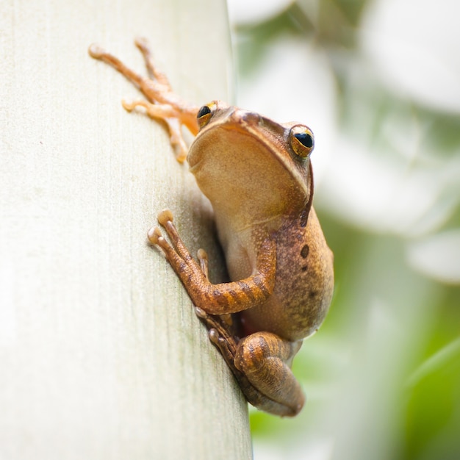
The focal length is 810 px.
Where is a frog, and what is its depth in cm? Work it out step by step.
Location: (245, 233)
Endpoints: (142, 39), (300, 409)
Size in the image = √((300 - 142)² + (409 - 39)²) = 402 px
Real size ≈ 5.8 cm
Depth = focal length × real size / size in the image = 810 × 5.8 / 402 = 11.7 cm
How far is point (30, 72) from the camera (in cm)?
9.4
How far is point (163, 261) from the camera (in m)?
0.094
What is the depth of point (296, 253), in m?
0.122
